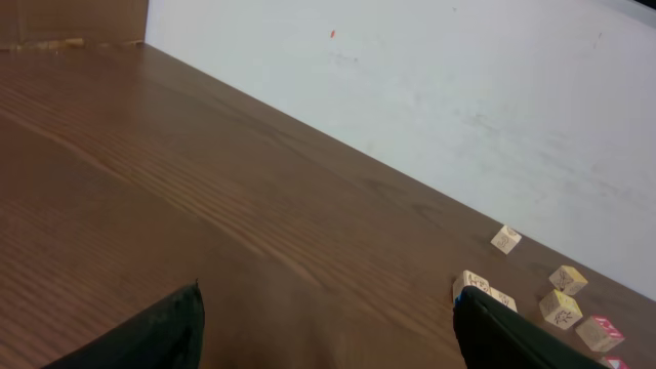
Input: Any idea how far the point at (x=229, y=107) is from the white wall at (x=462, y=92)?
a. 0.121 metres b. 0.217 metres c. 0.390 metres d. 0.067 metres
Output: c. 0.390 metres
Input: How far does the camera sit from the white wall at (x=462, y=92)?
a. 1.174 metres b. 0.245 metres c. 0.536 metres
Output: c. 0.536 metres
Input: Which is closer to where the photo was taken from, the point at (x=64, y=115) or the point at (x=229, y=107)?
a. the point at (x=229, y=107) b. the point at (x=64, y=115)
Output: b. the point at (x=64, y=115)
Input: What's the length of the vector from the point at (x=287, y=122) to the point at (x=527, y=131)?
a. 0.220 metres b. 0.739 metres c. 0.404 metres
Output: c. 0.404 metres
